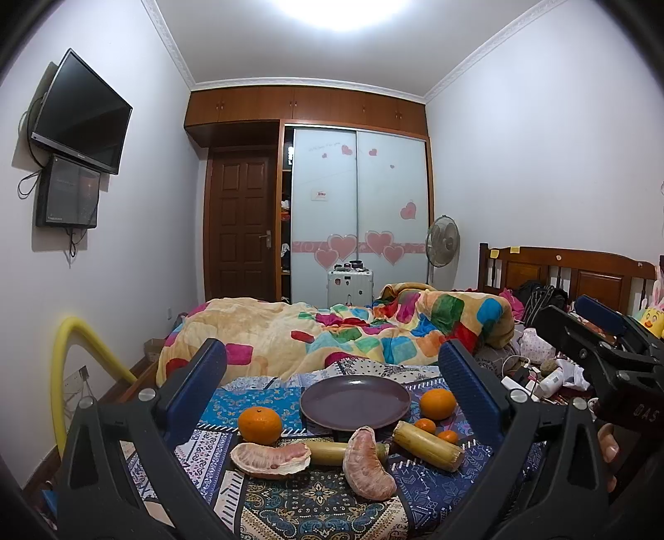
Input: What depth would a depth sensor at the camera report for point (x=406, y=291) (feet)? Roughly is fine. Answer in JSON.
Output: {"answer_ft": 4}
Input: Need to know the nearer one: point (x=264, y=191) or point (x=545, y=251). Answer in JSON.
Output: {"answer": "point (x=545, y=251)"}
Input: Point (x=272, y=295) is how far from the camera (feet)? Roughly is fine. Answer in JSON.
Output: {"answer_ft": 9}
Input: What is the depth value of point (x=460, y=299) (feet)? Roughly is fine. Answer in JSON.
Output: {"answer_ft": 3}
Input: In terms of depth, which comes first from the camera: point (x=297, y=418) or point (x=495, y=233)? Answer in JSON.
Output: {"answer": "point (x=297, y=418)"}
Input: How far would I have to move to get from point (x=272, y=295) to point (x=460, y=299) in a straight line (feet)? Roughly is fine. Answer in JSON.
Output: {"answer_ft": 7}
